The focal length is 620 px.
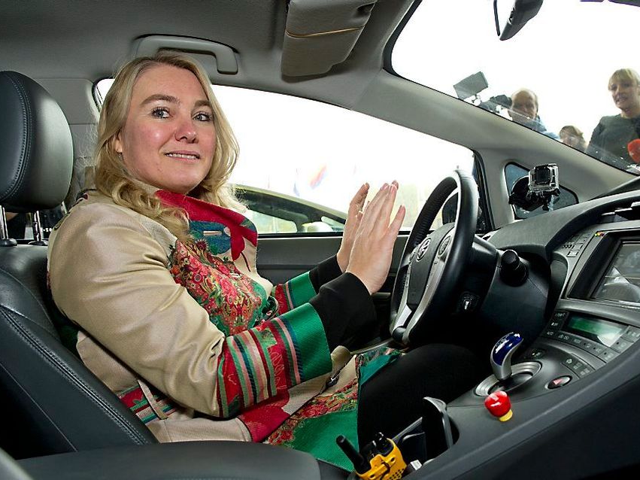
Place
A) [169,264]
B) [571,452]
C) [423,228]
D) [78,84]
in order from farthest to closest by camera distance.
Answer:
[78,84], [423,228], [169,264], [571,452]

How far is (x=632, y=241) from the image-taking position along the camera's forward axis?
117 centimetres

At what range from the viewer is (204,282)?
49.1 inches

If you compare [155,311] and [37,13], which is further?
[37,13]

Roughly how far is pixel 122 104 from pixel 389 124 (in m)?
1.03

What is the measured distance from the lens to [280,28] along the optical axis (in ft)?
6.36

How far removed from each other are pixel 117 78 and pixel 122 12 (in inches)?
20.3

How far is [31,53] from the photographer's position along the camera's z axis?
6.66ft

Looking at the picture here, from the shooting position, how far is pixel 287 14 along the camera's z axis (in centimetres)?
175

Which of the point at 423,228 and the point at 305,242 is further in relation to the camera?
the point at 305,242

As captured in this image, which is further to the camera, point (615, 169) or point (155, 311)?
point (615, 169)

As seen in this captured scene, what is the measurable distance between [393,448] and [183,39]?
1567mm

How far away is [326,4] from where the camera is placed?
1630mm

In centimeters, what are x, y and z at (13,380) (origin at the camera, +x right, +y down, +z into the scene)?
(-53, 24, 107)

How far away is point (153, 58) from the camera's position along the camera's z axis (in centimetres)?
152

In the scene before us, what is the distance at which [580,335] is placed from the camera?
3.56 feet

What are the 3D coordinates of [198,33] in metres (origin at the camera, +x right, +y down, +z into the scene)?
(-0.40, -0.68, 2.03)

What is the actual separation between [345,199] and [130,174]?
1.16 metres

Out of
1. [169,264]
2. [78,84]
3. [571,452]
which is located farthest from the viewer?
[78,84]

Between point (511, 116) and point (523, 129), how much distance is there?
2.5 inches

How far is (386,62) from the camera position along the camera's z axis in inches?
82.3

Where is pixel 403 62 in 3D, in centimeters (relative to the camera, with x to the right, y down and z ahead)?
(29, -61, 210)

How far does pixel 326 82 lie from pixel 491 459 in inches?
60.0
